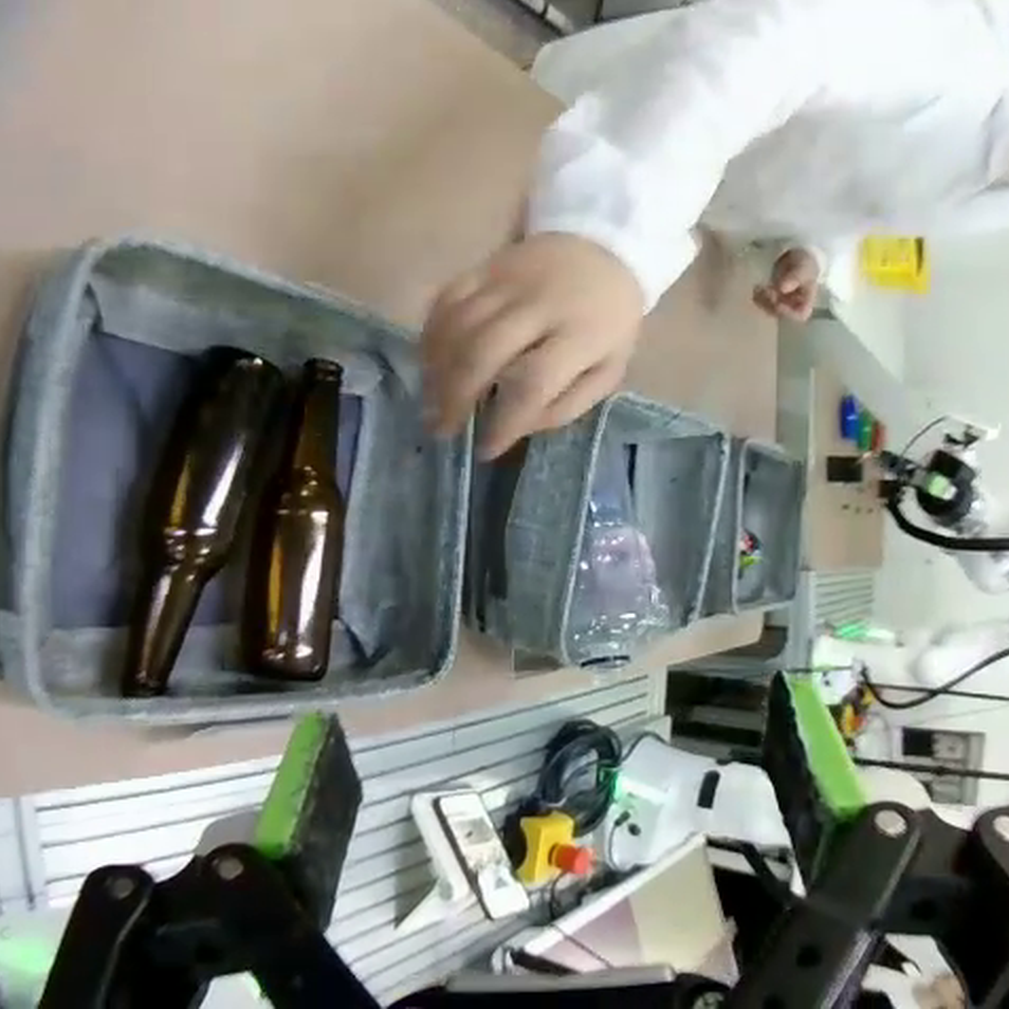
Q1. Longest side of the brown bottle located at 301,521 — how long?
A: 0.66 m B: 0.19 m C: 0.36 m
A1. B

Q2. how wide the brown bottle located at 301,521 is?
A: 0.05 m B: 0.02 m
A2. A

